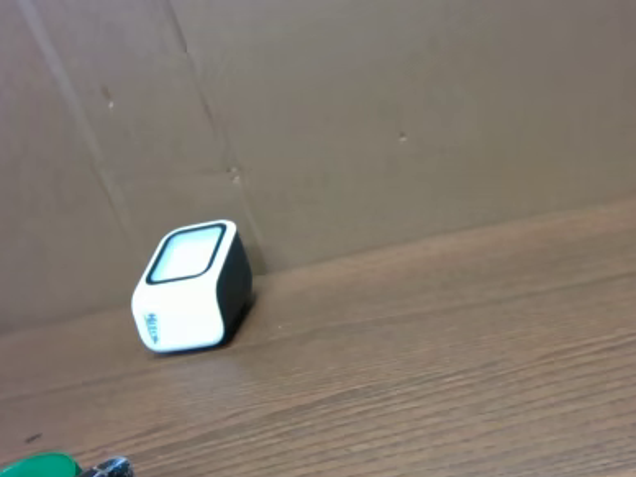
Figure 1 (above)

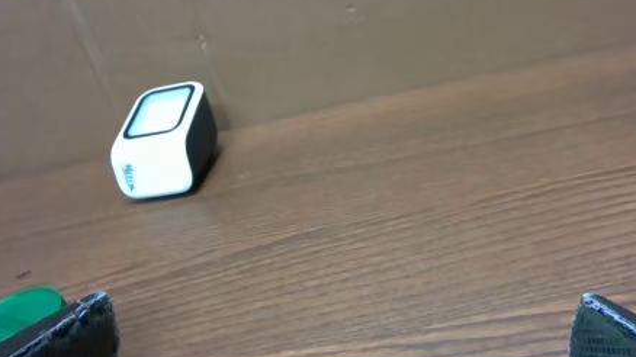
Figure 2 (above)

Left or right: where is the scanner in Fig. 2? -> left
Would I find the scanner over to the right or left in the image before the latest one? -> left
